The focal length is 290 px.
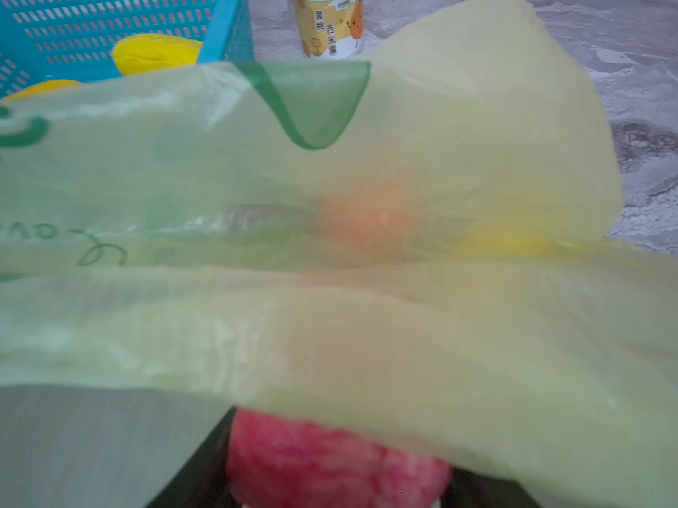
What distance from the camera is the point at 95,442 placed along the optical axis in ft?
0.648

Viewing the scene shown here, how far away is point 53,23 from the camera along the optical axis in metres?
0.325

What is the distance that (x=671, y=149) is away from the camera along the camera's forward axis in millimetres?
236

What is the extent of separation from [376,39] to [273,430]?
1.266 feet

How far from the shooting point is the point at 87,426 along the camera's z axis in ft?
0.659

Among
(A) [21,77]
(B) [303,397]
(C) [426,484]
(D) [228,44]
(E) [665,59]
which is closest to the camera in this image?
(C) [426,484]

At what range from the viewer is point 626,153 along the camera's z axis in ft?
0.785

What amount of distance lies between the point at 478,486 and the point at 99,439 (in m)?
0.249

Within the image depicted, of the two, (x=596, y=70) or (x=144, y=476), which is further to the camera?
(x=596, y=70)

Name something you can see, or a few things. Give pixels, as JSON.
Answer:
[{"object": "red fruit", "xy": [327, 462]}, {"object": "orange glow", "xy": [362, 215]}]

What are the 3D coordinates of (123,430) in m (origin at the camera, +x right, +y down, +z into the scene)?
(-0.146, 0.112, 0.197)

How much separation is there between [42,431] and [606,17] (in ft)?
2.043

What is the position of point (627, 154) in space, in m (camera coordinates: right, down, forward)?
(0.245, -0.079, 0.239)

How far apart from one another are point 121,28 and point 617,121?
1.716ft

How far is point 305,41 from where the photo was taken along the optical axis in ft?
1.029

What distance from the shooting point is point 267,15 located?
0.374 metres

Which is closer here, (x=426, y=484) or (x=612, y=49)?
(x=426, y=484)

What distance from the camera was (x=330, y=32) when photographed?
295mm
